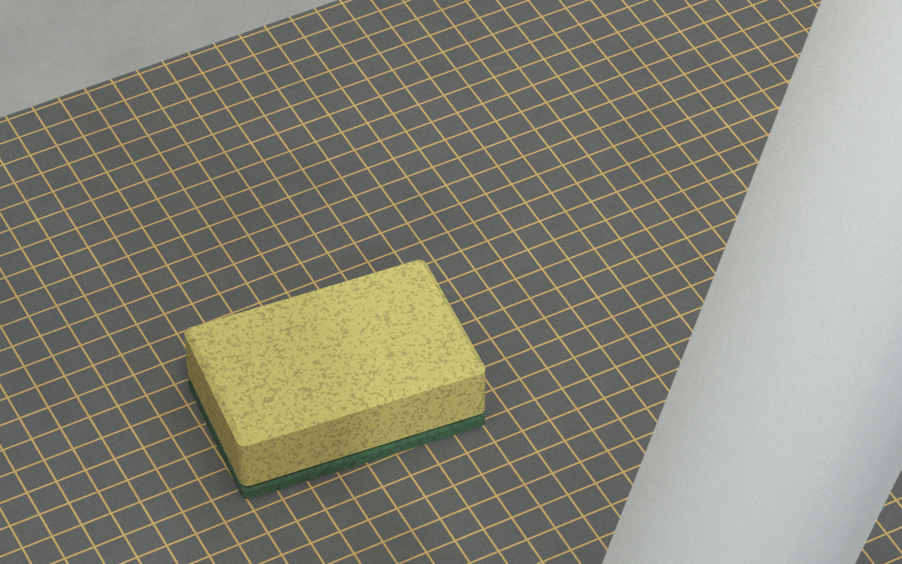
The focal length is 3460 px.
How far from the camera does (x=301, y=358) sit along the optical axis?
1213mm

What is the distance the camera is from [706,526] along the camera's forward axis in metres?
0.75

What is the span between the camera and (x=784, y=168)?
676 mm

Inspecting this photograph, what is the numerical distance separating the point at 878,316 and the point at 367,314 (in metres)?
0.56

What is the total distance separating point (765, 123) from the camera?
1.34 m

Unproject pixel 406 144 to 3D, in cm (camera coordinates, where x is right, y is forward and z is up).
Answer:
(-1.7, 133.2, 5.3)

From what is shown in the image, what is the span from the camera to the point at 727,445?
0.73m

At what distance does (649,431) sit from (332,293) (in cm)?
12.3

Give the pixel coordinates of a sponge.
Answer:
(335,378)

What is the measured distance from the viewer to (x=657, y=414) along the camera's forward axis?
4.056 ft

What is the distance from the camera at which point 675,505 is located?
2.483 ft

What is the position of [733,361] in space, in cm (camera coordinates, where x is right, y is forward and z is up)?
(5.9, 71.6, -1.6)

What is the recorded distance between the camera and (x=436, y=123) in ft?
4.40

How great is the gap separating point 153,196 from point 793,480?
0.62 metres

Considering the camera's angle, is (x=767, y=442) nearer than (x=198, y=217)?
Yes

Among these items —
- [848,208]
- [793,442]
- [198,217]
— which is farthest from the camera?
[198,217]

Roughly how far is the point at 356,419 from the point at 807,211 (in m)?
0.54

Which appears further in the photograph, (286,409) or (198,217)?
(198,217)
